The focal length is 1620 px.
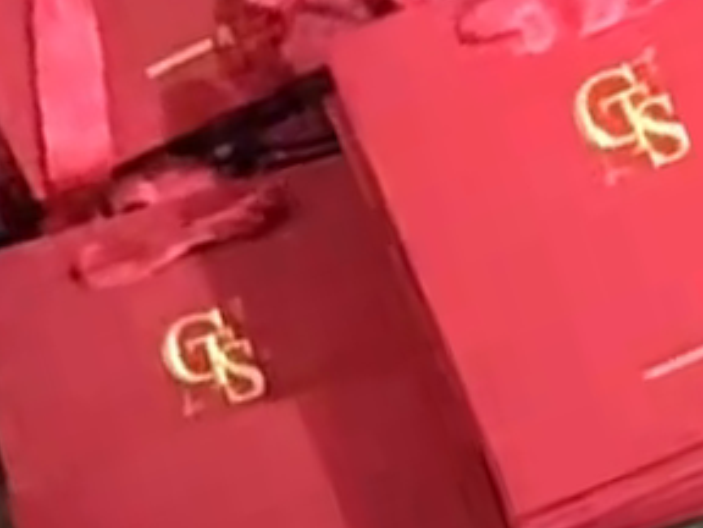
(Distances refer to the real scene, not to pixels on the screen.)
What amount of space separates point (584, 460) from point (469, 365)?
42 millimetres

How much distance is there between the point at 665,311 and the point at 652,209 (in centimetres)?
2.9

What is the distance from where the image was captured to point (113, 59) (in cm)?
49.3

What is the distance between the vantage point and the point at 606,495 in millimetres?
448

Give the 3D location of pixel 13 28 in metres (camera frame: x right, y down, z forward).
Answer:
(-0.101, -0.071, 0.487)

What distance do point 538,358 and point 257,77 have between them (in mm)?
127

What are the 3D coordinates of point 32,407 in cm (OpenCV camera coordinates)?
(-9.7, 4.3, 49.3)

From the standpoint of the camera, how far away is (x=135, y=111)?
1.617 feet

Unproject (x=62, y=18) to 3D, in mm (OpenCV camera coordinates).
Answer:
(-87, -74, 491)

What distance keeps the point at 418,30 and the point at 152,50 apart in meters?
0.09

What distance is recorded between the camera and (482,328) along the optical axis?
0.44m

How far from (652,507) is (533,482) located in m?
0.04

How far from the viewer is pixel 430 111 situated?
1.452ft

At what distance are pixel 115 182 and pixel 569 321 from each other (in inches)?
6.10

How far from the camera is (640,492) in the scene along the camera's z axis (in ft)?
1.48

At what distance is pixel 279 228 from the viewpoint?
1.658ft

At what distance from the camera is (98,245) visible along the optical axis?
50.3 cm

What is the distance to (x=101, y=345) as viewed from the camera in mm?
499
